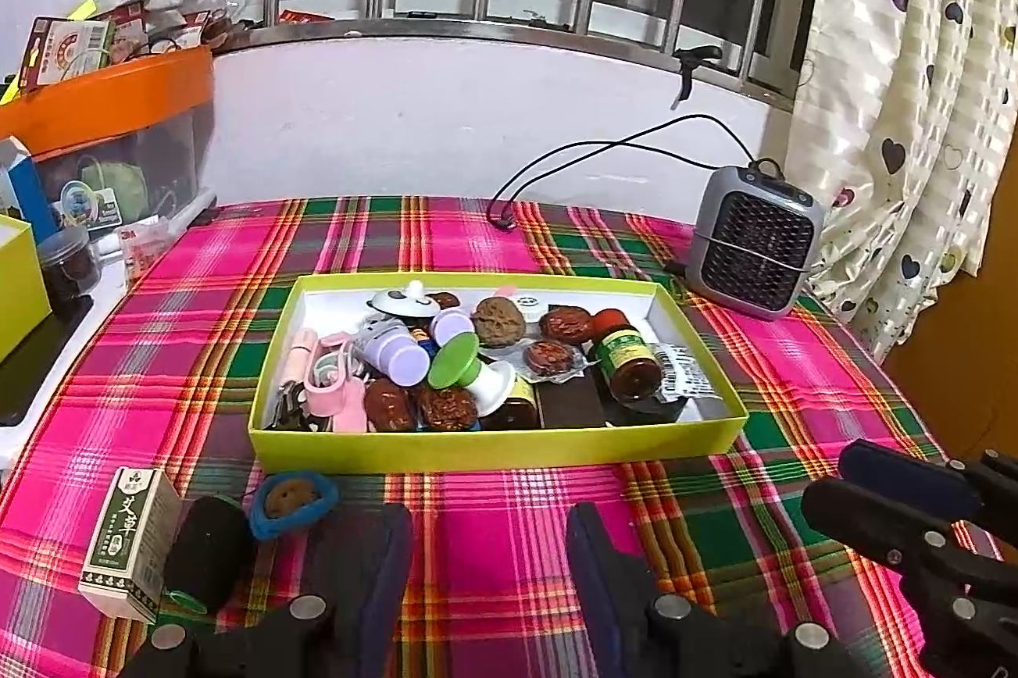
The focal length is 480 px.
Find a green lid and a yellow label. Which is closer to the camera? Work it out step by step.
Green lid: at (458, 364), depth: about 23.1 cm
Yellow label: at (623, 346), depth: about 26.4 cm
Comparison: 23.1 < 26.4
Answer: green lid
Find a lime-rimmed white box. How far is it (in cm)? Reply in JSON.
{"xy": [328, 304], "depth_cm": 33.3}
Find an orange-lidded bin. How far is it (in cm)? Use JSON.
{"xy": [115, 138], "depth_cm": 34.1}
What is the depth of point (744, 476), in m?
0.268
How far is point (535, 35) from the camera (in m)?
0.512
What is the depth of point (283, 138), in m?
0.554
